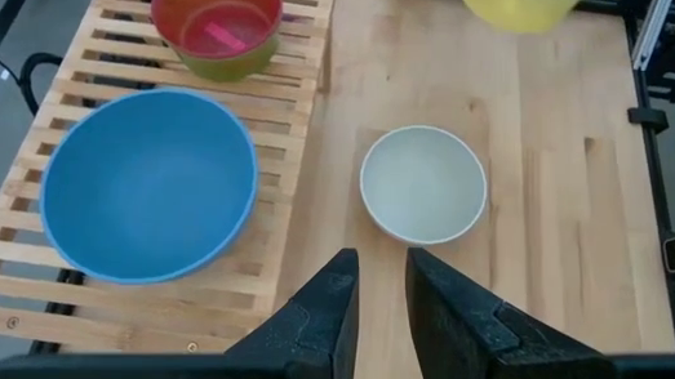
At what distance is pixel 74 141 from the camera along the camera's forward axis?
0.31m

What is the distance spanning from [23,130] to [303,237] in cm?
147.8

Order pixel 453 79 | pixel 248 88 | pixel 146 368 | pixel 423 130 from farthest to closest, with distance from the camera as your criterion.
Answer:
1. pixel 453 79
2. pixel 423 130
3. pixel 248 88
4. pixel 146 368

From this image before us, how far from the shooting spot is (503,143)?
23.31 inches

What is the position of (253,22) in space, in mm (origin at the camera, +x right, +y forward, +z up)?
(-85, 431, 171)

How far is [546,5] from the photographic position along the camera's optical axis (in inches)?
15.70

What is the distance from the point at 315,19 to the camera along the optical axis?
45.3cm

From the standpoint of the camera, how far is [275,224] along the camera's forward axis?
0.36m

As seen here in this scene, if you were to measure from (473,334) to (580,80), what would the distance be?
0.71 meters

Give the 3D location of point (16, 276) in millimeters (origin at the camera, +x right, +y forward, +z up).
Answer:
(-273, 361, -74)

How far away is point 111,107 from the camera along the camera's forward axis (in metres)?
0.32

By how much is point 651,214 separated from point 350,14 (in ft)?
1.75

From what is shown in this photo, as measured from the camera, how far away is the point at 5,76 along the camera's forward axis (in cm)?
159.5

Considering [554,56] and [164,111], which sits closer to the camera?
[164,111]

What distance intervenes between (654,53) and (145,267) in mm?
908

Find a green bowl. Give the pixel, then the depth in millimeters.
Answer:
[235, 63], 386 millimeters

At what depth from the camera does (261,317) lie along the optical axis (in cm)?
33.3

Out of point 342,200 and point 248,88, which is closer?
point 248,88
